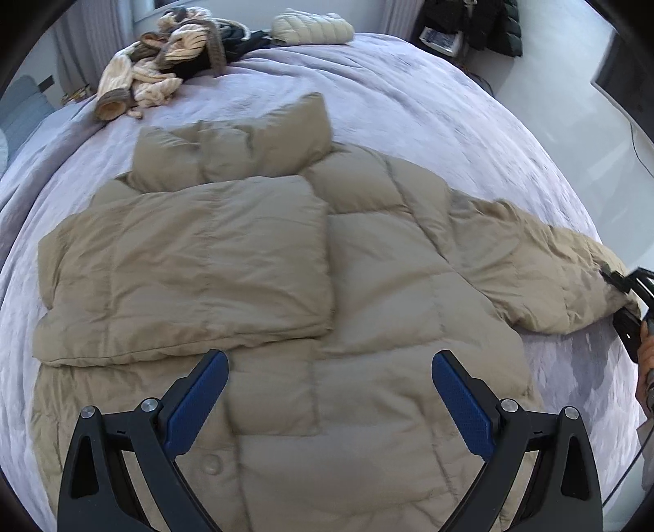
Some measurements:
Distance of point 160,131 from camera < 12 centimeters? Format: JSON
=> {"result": false}
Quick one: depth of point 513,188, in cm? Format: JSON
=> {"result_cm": 29.6}
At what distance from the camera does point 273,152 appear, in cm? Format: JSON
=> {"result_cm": 21.9}
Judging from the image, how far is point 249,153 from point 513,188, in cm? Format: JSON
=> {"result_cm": 37.2}
